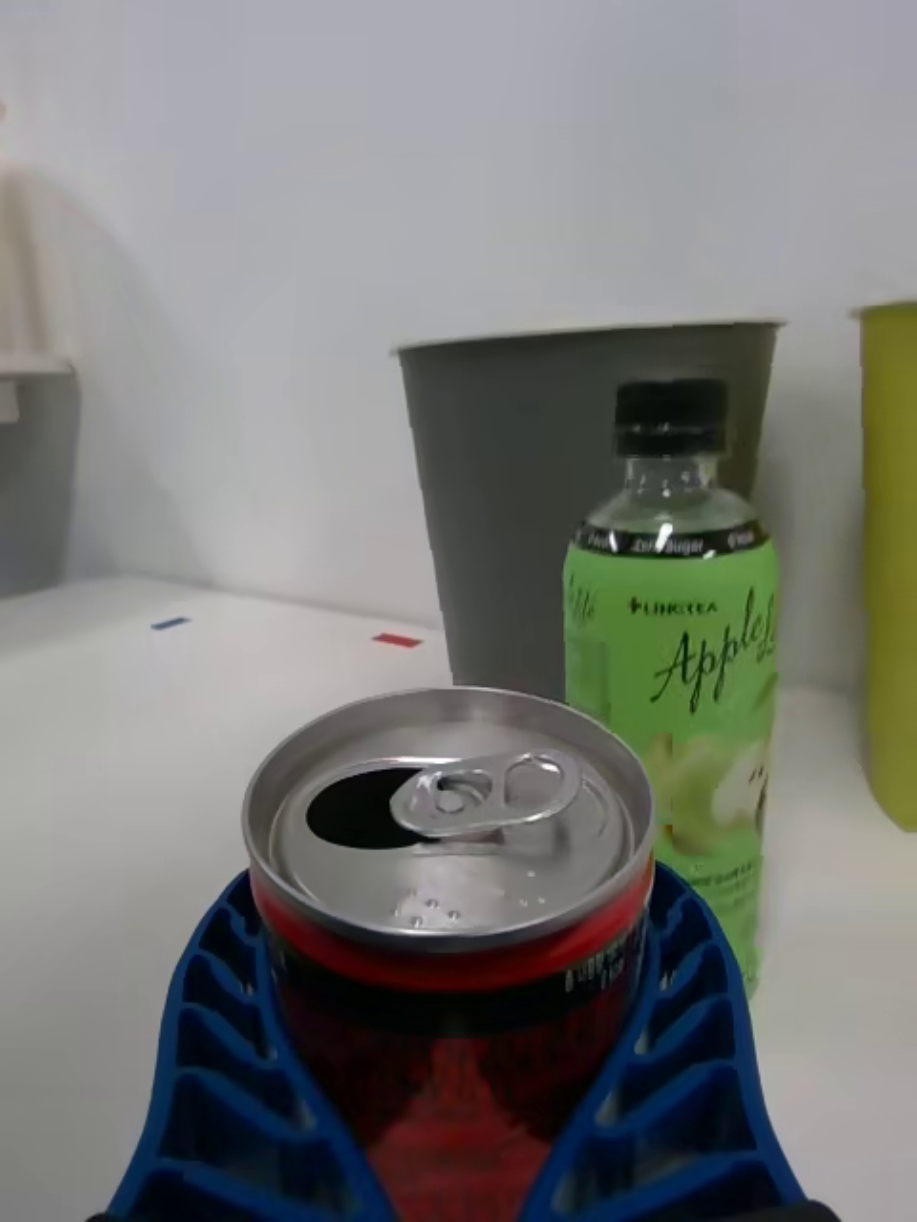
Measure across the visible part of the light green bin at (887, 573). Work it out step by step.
Actual size ≈ 22.8 cm
Edges: (885, 304), (885, 812)
Size in pixels = 812 − 304 = 508 px
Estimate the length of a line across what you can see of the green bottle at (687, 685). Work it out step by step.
Actual size ≈ 6.1 cm
Edges: (566, 685), (776, 685)
Size in pixels = 776 − 566 = 210 px
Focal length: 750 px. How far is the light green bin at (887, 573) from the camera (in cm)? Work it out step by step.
Depth = focal length × actual size ÷ size in pixels = 750 × 22.8 ÷ 508 = 33.7 cm
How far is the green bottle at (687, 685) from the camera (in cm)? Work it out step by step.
Depth = focal length × actual size ÷ size in pixels = 750 × 6.1 ÷ 210 = 21.8 cm
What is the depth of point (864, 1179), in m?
0.200
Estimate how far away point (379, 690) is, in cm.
53.9
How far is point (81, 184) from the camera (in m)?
0.783
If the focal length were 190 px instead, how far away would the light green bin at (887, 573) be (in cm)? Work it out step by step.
Depth = focal length × actual size ÷ size in pixels = 190 × 22.8 ÷ 508 = 8.5 cm
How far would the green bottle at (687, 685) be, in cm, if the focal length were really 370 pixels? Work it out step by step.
Depth = focal length × actual size ÷ size in pixels = 370 × 6.1 ÷ 210 = 10.7 cm
